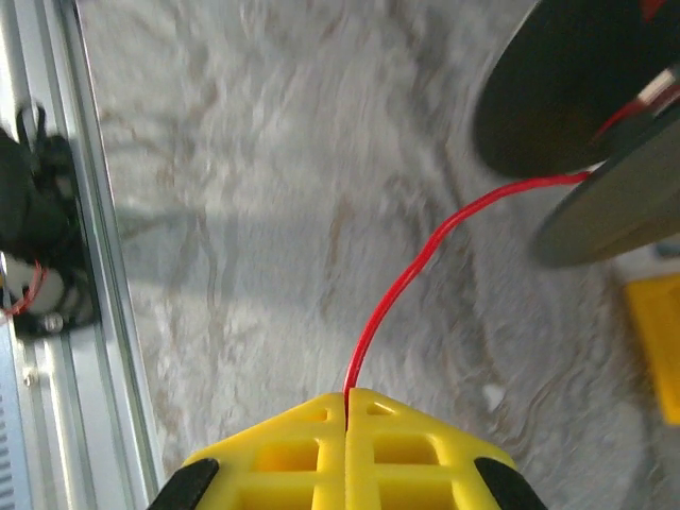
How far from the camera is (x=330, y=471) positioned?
0.199 feet

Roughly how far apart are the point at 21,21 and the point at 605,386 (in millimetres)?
698

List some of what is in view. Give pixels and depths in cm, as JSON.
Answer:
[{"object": "dark grey spool", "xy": [574, 85], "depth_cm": 17.7}]

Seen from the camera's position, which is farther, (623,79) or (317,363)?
(317,363)

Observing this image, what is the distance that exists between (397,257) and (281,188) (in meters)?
0.133

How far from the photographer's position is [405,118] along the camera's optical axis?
0.431m

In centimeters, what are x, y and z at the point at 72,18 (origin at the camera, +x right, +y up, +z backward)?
(-29.5, 26.1, -45.2)

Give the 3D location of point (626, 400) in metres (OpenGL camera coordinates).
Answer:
(0.257, -0.130, -0.370)

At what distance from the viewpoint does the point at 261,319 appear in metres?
0.379

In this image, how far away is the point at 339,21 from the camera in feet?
1.499

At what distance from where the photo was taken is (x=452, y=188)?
0.414 metres

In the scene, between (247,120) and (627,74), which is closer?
(627,74)

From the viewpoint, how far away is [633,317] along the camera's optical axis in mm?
388

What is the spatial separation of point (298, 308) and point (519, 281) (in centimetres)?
21.1

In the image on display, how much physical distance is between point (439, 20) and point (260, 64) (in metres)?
0.205

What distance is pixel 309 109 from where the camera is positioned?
16.94 inches

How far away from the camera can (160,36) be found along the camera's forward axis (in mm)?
447

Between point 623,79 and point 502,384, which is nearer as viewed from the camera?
point 623,79
